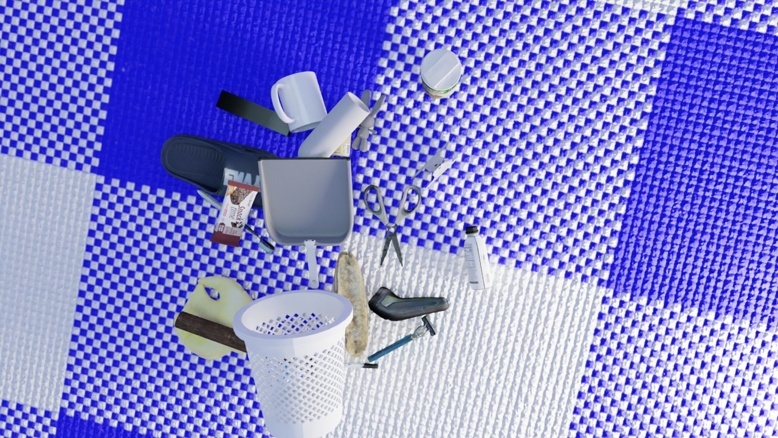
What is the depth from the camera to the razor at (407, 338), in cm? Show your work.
Edge pixels: (367, 359), (432, 325)
True size parallel to the image plane ≈ 14.1 cm
Size in pixels = √((432 − 367)² + (359 − 325)²) = 73 px
Focal length ≈ 560 px
Depth = focal length × true size / size in pixels = 560 × 14.1 / 73 = 108.2 cm
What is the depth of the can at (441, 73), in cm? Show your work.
Edge pixels: (441, 48), (441, 98)
True size parallel to the image plane ≈ 8.7 cm
Size in pixels = 98 − 48 = 50 px
Depth = focal length × true size / size in pixels = 560 × 8.7 / 50 = 97.4 cm
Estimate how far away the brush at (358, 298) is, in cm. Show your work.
Edge pixels: (340, 253), (362, 354)
True size parallel to the image plane ≈ 19.0 cm
Size in pixels = √((362 − 340)² + (354 − 253)²) = 103 px
Depth = focal length × true size / size in pixels = 560 × 19.0 / 103 = 103.3 cm
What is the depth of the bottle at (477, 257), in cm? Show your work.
Edge pixels: (471, 225), (481, 289)
True size parallel to the image plane ≈ 11.9 cm
Size in pixels = √((481 − 471)² + (289 − 225)²) = 65 px
Depth = focal length × true size / size in pixels = 560 × 11.9 / 65 = 102.5 cm
